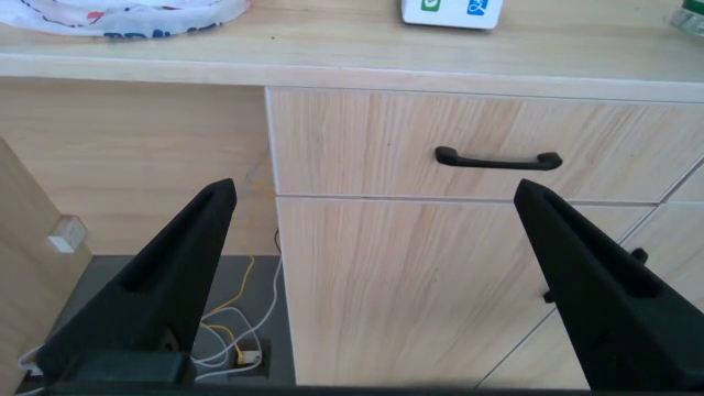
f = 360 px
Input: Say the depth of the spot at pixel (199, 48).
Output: 28.8 centimetres
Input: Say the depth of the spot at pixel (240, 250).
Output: 120.6 centimetres
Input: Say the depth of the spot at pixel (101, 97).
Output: 80.2 centimetres
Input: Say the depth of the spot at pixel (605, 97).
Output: 32.3 centimetres
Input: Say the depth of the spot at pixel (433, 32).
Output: 34.6 centimetres
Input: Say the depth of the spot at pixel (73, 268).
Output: 111.8 centimetres
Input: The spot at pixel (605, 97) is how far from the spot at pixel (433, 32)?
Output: 16.7 centimetres
